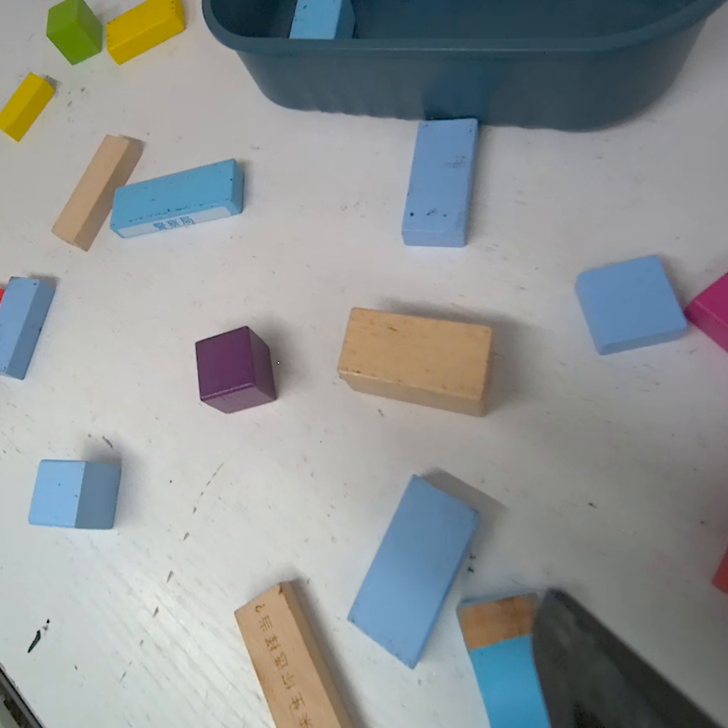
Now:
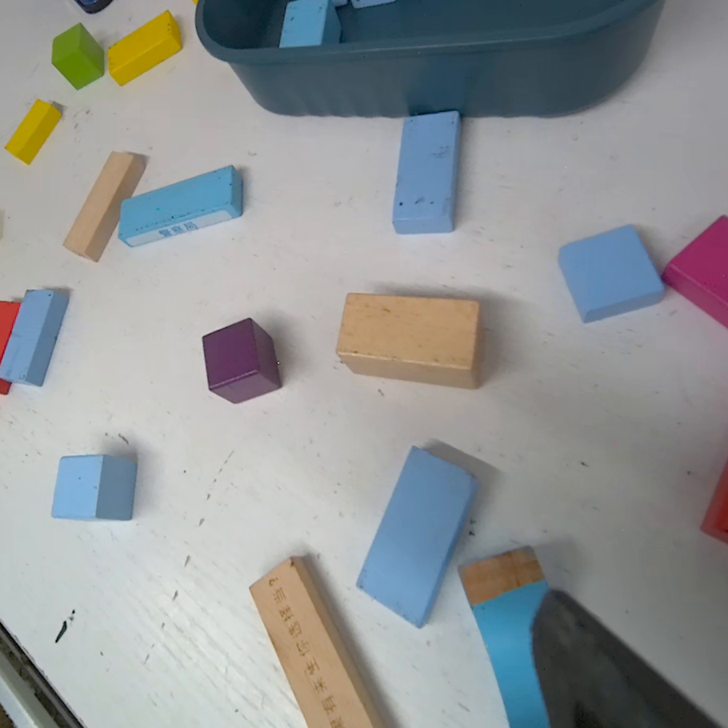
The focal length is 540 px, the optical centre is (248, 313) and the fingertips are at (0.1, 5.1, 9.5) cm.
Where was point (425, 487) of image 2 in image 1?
[424, 518]
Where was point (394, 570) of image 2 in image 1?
[388, 604]
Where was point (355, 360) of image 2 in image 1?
[356, 379]
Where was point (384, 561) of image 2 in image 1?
[378, 593]
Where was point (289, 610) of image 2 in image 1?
[275, 640]
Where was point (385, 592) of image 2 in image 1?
[377, 627]
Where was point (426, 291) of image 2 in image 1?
[434, 310]
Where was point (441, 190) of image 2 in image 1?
[455, 202]
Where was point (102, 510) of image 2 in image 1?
[82, 519]
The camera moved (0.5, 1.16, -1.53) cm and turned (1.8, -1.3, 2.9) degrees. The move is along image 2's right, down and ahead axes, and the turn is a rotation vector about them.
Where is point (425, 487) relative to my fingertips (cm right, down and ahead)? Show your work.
Match in image 1: (424, 518)
Lens distortion: small
Without the rotation = (424, 518) rotated by (-1.8, 1.3, -2.9) degrees = (451, 530)
Parallax in y = 530 - 487 = 43 px
Pixels from centre = 530 - 313 = 217 px
Depth = (focal length · move down - pixels from centre · move ahead) / parallax = (540 · 1.16 - 217 · (-1.53)) / 43 = (626.4 - (-332.01)) / 43 = 958.41 / 43 = 22.3 cm
Right of the camera ≈ 7.3 cm
Down from the camera ≈ 6.7 cm
Offset = (right, down, depth) - fingertips = (7.3, 6.7, 22.3) - (0.1, 5.1, 9.5) = (7.2, 1.6, 12.8) cm
Between the fingers? no
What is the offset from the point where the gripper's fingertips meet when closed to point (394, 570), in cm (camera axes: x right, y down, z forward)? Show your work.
Match in image 1: (388, 604)
Lens distortion: small
Without the rotation = (388, 604) rotated by (-1.8, 1.3, -2.9) degrees = (419, 620)
Parallax in y = 620 - 570 = 50 px
Pixels from centre = 620 - 313 = 307 px
Depth = (focal length · move down - pixels from centre · move ahead) / parallax = (540 · 1.16 - 307 · (-1.53)) / 50 = (626.4 - (-469.71)) / 50 = 1096.11 / 50 = 21.9 cm
Right of the camera ≈ 5.9 cm
Down from the camera ≈ 9.8 cm
Offset = (right, down, depth) - fingertips = (5.9, 9.8, 21.9) - (0.1, 5.1, 9.5) = (5.8, 4.7, 12.4) cm
Between the fingers? no
